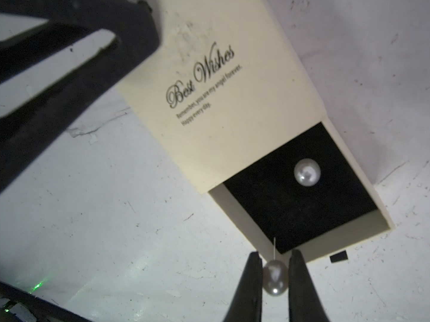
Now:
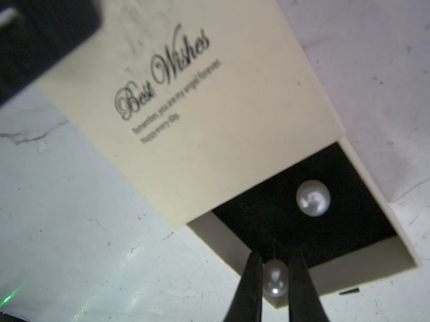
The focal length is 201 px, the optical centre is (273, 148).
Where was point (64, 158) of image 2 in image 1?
[109, 149]
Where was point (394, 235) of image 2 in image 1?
[375, 209]
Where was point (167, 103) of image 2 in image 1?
[202, 95]
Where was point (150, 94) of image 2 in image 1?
[191, 89]
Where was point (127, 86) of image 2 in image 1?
[176, 84]
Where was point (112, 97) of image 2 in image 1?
[164, 92]
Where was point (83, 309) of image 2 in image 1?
[108, 291]
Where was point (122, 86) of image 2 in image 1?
[173, 84]
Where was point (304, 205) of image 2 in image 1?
[300, 177]
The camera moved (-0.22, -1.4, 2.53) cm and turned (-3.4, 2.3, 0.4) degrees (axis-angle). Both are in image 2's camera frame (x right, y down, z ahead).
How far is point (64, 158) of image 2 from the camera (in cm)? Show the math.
In image 1: (109, 149)
Lens distortion: small
Corrected for the turn = (109, 149) rotated by (3.4, -2.3, -0.4) degrees = (95, 138)
Parallax in x = 95 - 64 = 31 px
Pixels from centre = 95 - 273 = -178 px
Depth = (focal length · move right - pixels from centre · move ahead) / parallax = (201 · (-0.22) - (-178) · 2.53) / 31 = (-44.22 - (-450.34)) / 31 = 406.12 / 31 = 13.1 cm
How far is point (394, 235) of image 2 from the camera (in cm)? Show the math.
In image 1: (375, 209)
Lens distortion: small, but non-square pixels can throw off triangulation
Estimated depth ≈ 9.2 cm
